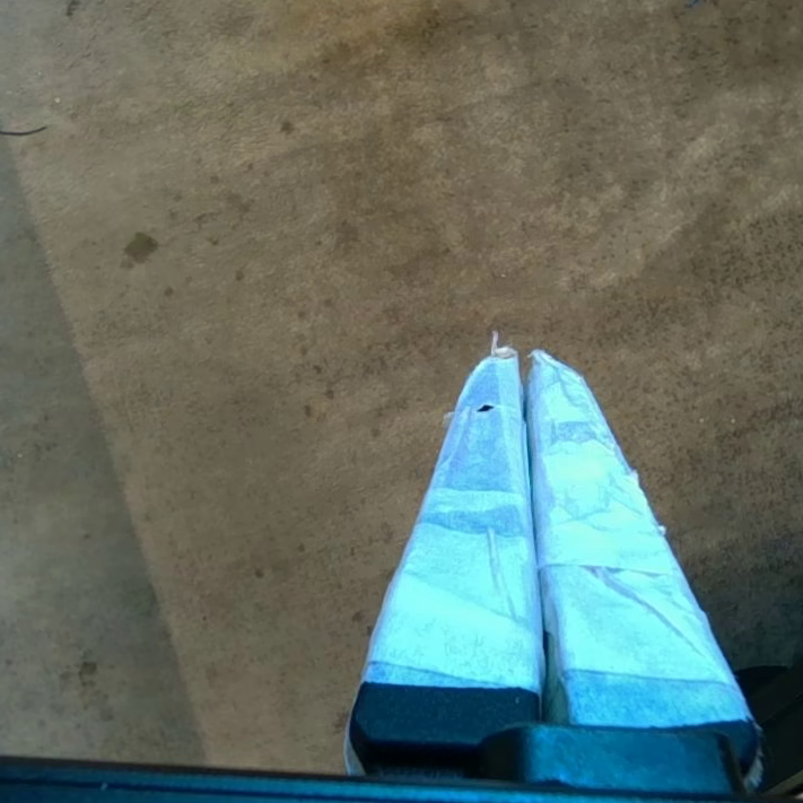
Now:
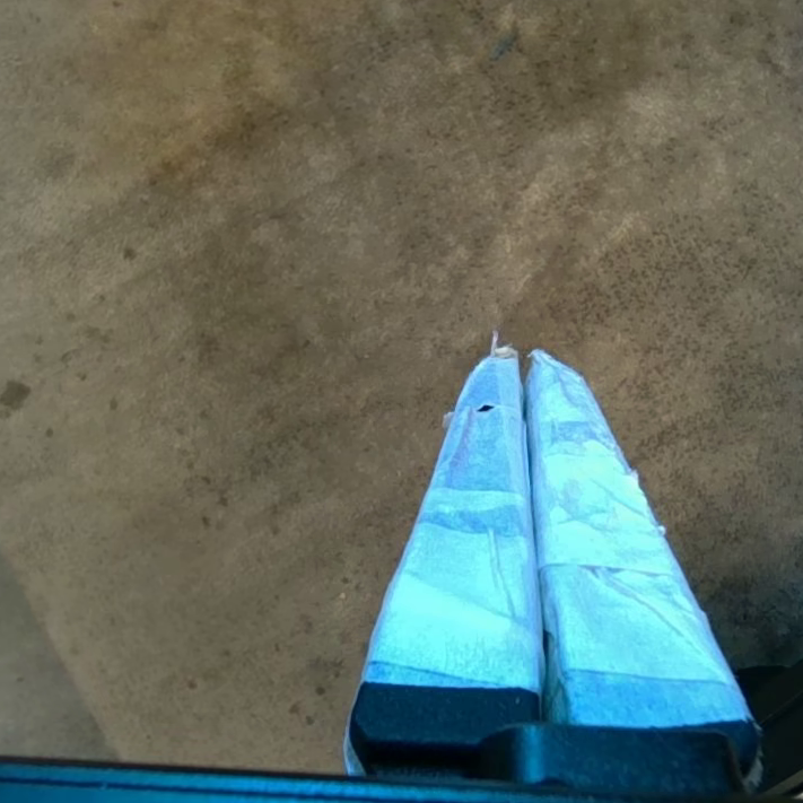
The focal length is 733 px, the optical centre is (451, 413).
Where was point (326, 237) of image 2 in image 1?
[487, 150]
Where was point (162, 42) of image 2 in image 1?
out of view
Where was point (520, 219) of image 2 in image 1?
[680, 170]
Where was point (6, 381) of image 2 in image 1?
[135, 231]
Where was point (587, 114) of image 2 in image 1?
[768, 79]
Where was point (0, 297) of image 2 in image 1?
[148, 146]
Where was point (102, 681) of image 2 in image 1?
[169, 553]
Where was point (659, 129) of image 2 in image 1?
out of view
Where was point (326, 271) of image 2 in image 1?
[480, 183]
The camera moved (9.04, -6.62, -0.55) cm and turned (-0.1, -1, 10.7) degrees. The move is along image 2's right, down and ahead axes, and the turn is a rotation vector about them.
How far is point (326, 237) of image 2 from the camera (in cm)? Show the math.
Same point in image 1: (487, 150)
Lens distortion: small
Without the rotation = (487, 150) rotated by (0.1, 1, -10.7) degrees = (450, 145)
Disparity in x = 450 - 326 = 124 px
Pixels from centre = 450 - 451 = -1 px
Depth = (focal length * move right - pixels from centre * move ahead) / disparity = (733 * 9.04 - (-1) * (-0.55)) / 124 = (6626.32 - 0.55) / 124 = 6625.77 / 124 = 53.4 cm
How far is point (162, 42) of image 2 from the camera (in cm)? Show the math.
Same point in image 1: out of view, so can't triangulate
Depth ≈ 52.2 cm
